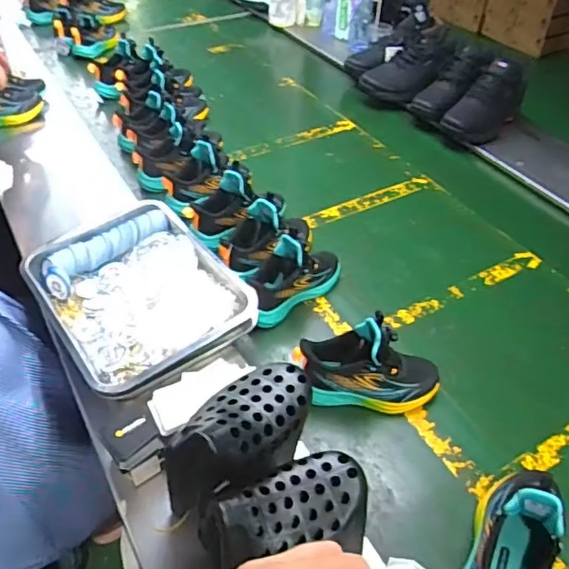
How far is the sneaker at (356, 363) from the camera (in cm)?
77.9
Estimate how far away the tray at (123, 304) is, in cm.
86.1
